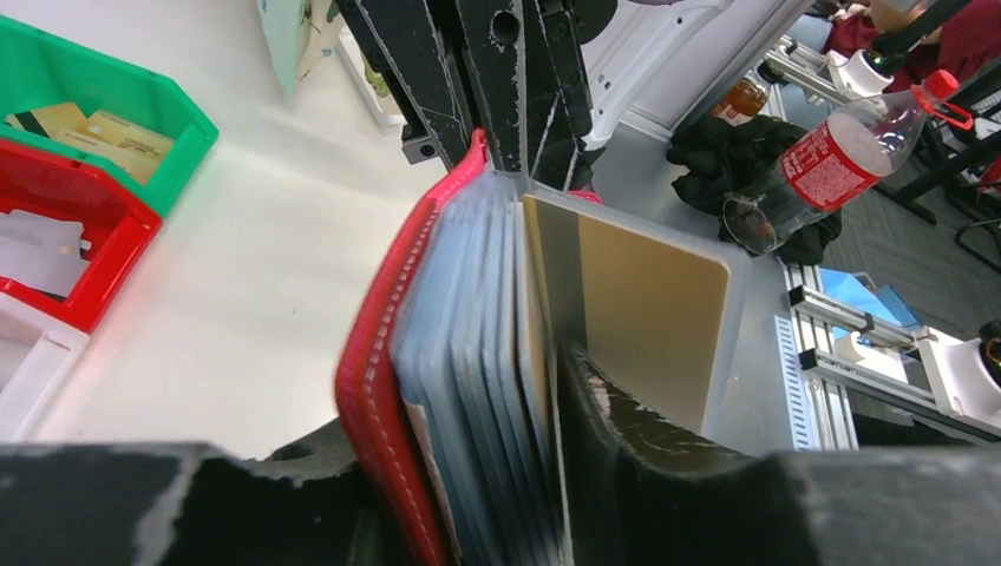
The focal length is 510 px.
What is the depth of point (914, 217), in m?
3.118
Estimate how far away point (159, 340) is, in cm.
44.3
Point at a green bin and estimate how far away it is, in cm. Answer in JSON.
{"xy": [53, 71], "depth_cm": 47.7}
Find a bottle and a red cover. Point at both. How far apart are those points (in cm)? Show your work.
Bottle: at (856, 147), depth: about 63.3 cm
Red cover: at (366, 392), depth: about 7.7 cm
Offset across the image: about 49.3 cm
Depth offset = 63.3 - 7.7 = 55.6 cm
Distance = sqrt(offset across the image^2 + depth offset^2) = sqrt(49.3^2 + 55.6^2) = 74.3 cm
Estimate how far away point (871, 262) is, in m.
2.649
